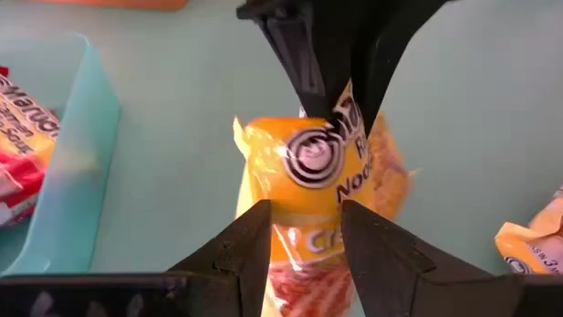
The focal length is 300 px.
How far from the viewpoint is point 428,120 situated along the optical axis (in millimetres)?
260

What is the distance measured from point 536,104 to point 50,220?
38.3cm

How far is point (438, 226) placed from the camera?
0.695 feet

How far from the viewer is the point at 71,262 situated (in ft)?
0.592

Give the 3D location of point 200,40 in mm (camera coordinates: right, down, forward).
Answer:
(-87, -126, 317)

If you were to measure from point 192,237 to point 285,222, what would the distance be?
0.124 m

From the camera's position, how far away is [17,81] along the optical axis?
24.9 cm

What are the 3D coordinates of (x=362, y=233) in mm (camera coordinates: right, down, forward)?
(23, 21, 83)

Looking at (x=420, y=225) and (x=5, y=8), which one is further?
(x=5, y=8)

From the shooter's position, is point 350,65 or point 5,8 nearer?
point 350,65

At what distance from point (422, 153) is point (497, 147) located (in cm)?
6.4

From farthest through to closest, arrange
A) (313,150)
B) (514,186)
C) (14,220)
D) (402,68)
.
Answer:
1. (402,68)
2. (514,186)
3. (14,220)
4. (313,150)

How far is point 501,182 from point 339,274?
183 millimetres

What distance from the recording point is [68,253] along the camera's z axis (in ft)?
0.581

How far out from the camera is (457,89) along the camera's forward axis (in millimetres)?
278

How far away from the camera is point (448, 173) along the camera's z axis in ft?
0.765

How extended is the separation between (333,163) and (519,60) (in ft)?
1.008

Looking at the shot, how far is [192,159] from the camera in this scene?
0.244 metres

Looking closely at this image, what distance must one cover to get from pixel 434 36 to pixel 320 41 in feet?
0.913

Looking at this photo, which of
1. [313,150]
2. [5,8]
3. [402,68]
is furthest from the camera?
[5,8]

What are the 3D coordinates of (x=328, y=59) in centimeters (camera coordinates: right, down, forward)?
(1.6, -3.4, 10.3)

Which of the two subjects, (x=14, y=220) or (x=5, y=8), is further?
(x=5, y=8)

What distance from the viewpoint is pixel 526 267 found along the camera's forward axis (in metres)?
0.174
